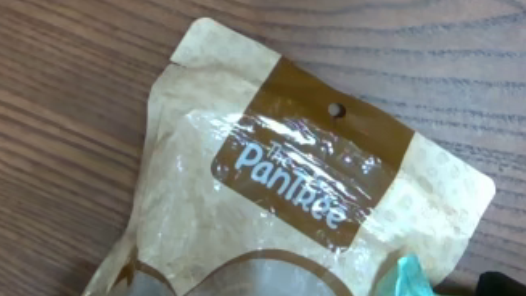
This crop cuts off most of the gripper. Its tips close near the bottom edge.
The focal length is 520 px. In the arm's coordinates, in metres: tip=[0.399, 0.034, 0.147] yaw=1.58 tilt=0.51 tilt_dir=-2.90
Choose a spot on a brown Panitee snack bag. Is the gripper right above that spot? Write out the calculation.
Brown Panitee snack bag: at (295, 190)
Spot straight below the gripper: (252, 202)
Offset right in the image ≈ 0.018 m
Offset up in the image ≈ 0.006 m
Image right, in the arm's axes = (cos(yaw), sin(yaw)) = (cos(1.58), sin(1.58)) = (-0.009, 1.000)
Image up, in the arm's axes = (-sin(yaw), cos(yaw)) = (-1.000, -0.009)
Move = offset right · image right + offset up · image up = 0.018 · (-0.009, 1.000) + 0.006 · (-1.000, -0.009) = (-0.006, 0.018) m
New position = tip + move = (0.399, 0.034) + (-0.006, 0.018) = (0.393, 0.052) m
Length of the move = √((-0.006)² + 0.018²) = 0.019 m
Lined up (within 0.02 m)? 0.019 < 0.02, so yes
